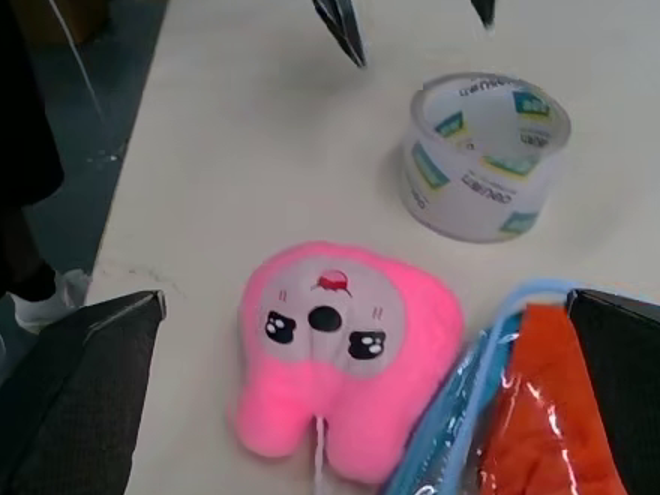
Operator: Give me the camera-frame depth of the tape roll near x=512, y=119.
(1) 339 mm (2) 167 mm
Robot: 1
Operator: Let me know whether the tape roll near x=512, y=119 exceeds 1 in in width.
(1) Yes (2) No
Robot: 1
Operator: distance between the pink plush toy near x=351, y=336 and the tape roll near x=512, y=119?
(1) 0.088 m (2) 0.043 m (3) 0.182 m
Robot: 3
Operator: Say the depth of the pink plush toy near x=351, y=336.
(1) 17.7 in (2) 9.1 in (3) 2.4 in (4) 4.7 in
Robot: 2
